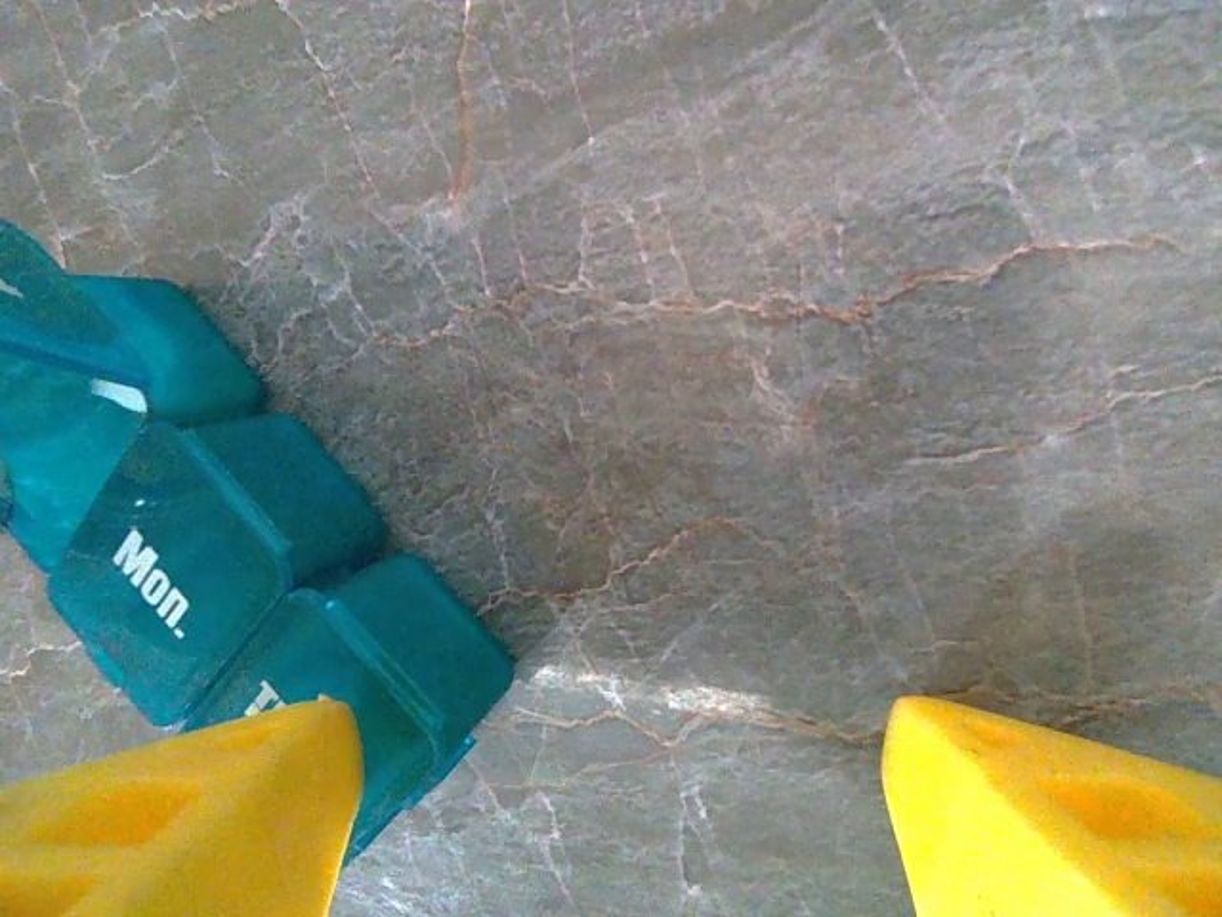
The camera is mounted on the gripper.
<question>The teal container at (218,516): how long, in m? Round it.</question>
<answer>0.04 metres, roughly.</answer>
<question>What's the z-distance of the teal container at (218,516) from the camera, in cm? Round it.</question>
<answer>Somewhere near 9 centimetres.</answer>
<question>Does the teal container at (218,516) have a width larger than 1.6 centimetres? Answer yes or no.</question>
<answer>Yes.</answer>
